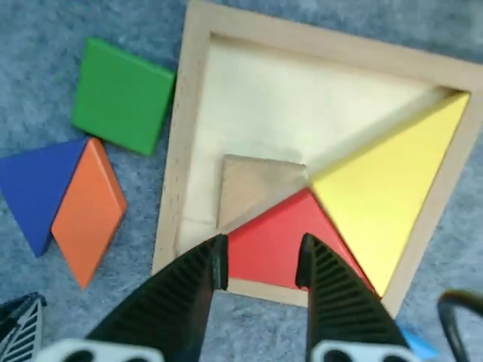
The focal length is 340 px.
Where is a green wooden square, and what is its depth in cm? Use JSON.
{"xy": [122, 95], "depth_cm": 13.3}
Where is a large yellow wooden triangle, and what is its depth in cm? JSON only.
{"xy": [385, 196], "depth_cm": 14.4}
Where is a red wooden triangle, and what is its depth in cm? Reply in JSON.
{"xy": [275, 241], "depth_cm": 15.2}
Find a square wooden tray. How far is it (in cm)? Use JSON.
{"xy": [182, 151], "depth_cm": 14.1}
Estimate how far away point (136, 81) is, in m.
0.131
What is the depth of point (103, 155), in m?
0.145
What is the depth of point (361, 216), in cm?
14.7
